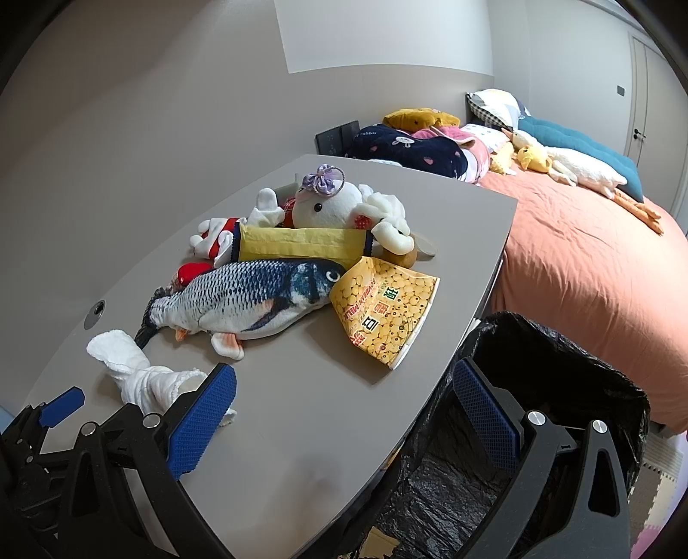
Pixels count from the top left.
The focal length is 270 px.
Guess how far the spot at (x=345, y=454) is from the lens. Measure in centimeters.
Looks like 15.9 cm.
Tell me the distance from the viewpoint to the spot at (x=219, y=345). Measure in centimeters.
The depth is 21.9 cm.
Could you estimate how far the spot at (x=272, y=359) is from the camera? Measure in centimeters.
Roughly 22.1 cm.
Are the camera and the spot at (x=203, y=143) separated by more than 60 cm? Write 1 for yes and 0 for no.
0
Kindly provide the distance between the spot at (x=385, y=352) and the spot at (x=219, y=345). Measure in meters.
Approximately 0.148 m.
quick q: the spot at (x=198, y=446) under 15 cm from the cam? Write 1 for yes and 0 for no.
1
